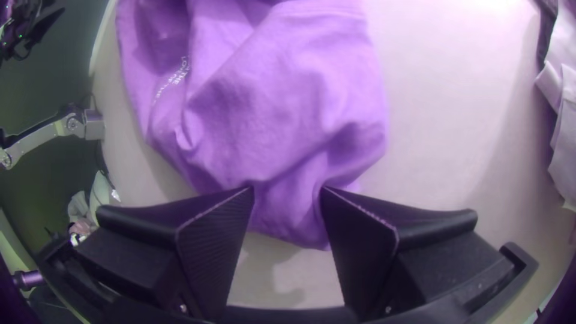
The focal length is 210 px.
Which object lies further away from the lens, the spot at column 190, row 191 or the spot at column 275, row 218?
the spot at column 190, row 191
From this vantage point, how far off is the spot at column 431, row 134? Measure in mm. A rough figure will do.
107 millimetres
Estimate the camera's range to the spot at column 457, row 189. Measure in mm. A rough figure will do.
99 millimetres
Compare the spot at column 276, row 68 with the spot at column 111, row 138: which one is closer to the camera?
the spot at column 276, row 68
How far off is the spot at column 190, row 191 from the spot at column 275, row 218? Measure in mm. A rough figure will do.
146 millimetres
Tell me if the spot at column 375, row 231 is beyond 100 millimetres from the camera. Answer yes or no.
no
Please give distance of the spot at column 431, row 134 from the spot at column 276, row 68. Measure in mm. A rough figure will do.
101 millimetres
